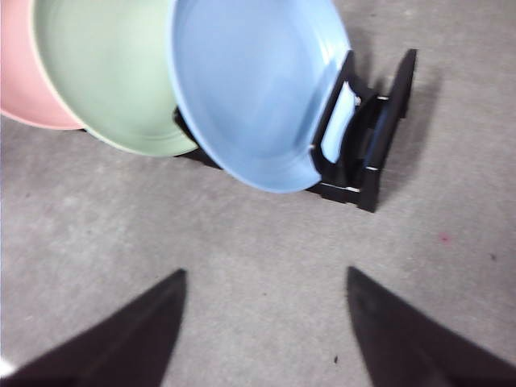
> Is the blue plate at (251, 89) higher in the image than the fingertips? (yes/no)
yes
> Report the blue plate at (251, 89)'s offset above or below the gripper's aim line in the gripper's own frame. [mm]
up: 43
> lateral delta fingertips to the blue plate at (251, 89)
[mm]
left: 11
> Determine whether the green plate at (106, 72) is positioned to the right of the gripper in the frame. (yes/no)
no
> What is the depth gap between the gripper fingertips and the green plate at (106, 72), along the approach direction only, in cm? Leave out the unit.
24.3
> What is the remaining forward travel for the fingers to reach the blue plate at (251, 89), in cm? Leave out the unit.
19.9
